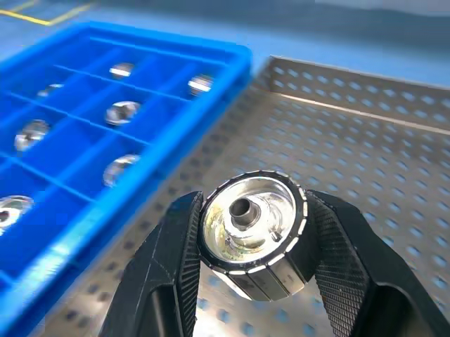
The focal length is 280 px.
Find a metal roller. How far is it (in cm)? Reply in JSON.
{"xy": [258, 245], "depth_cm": 7.7}
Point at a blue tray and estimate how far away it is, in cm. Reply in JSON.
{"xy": [167, 64], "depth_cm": 31.7}
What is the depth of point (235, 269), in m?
0.07
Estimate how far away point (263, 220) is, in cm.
7.9
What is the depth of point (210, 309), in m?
0.17
